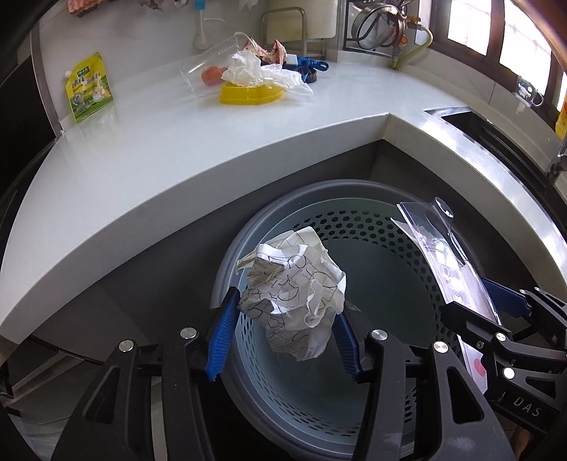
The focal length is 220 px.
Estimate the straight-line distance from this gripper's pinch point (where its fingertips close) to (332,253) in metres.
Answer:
0.180

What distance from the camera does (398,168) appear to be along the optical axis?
24.7 cm

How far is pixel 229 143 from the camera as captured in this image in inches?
5.64

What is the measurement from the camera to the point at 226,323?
0.088m

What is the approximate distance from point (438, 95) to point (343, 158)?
42.5 cm

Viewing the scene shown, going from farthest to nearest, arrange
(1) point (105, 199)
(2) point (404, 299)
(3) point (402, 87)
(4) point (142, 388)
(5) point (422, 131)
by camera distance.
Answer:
(3) point (402, 87) > (2) point (404, 299) > (5) point (422, 131) > (1) point (105, 199) > (4) point (142, 388)

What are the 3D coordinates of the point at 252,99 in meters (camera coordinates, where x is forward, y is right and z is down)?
(0.189, -0.032, -0.142)

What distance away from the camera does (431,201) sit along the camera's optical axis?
0.736 ft

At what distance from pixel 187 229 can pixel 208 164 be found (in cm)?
5.6

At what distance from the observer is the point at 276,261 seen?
9.4 centimetres

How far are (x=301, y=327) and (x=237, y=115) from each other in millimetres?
185

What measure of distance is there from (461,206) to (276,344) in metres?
0.239

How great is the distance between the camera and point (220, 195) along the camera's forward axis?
0.487 ft

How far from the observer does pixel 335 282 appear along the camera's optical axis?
95 millimetres

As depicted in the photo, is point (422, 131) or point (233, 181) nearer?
point (233, 181)

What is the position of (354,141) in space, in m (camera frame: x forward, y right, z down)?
(0.199, 0.072, -0.098)

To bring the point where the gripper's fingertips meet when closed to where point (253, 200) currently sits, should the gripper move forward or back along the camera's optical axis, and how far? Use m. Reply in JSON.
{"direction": "forward", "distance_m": 0.056}

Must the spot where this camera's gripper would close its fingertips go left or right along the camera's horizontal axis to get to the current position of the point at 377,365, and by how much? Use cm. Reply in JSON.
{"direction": "right", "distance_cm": 3.2}

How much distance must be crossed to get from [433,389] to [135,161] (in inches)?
8.71

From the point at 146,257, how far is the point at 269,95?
193 millimetres

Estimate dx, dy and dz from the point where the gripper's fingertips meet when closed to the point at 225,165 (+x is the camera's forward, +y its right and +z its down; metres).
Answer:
(0.002, -0.038, -0.082)

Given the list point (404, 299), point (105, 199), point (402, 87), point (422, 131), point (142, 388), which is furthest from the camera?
point (402, 87)

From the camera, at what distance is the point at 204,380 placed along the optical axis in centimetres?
5.9

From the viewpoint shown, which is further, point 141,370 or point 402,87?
point 402,87

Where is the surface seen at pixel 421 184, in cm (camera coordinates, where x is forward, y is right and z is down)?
(22.6, 17.1, -6.6)

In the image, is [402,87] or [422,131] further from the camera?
[402,87]

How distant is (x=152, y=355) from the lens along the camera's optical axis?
0.063 m
